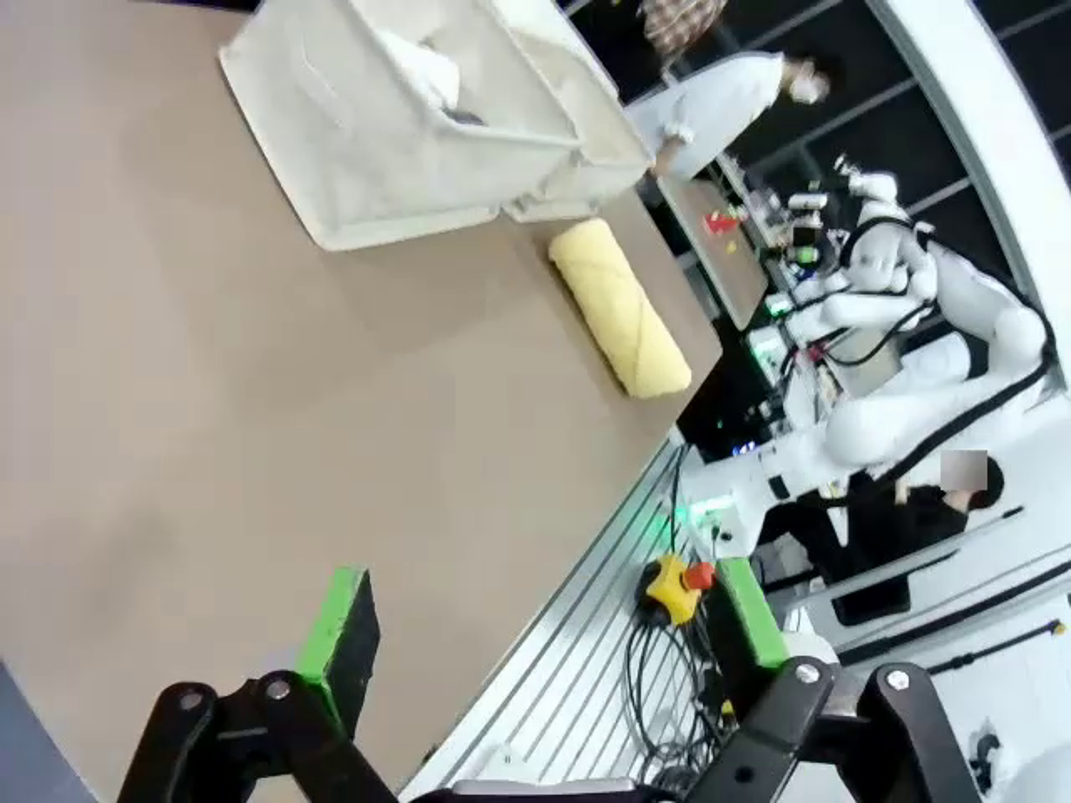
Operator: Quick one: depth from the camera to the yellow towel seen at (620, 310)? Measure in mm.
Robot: 678 mm
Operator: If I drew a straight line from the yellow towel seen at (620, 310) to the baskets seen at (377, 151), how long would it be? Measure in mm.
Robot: 370 mm
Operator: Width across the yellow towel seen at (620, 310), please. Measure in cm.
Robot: 7.6 cm
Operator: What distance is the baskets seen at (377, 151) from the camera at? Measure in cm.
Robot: 37.5 cm
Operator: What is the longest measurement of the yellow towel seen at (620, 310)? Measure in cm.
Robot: 22.2 cm
